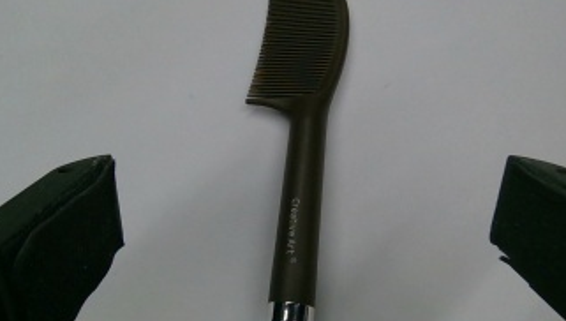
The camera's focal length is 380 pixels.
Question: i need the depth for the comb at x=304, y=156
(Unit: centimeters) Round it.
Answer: 18 cm

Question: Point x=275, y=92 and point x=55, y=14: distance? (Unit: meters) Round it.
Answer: 0.18 m

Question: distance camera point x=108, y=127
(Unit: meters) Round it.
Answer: 0.22 m

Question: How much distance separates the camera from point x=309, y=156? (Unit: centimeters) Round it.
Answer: 18 cm

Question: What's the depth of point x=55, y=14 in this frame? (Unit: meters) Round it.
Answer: 0.27 m

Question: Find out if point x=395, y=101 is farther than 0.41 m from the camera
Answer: no

